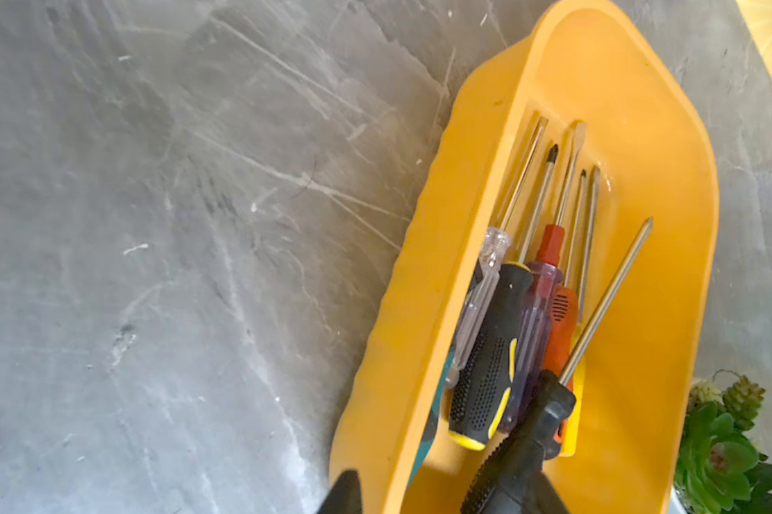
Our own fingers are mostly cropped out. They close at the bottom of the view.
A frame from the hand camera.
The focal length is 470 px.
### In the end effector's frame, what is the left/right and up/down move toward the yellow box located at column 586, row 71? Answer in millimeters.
79mm right, 50mm up

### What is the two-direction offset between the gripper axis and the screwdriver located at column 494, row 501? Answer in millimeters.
27mm right, 112mm down

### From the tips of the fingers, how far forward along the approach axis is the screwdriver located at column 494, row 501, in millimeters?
77mm

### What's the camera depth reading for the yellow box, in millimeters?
243mm

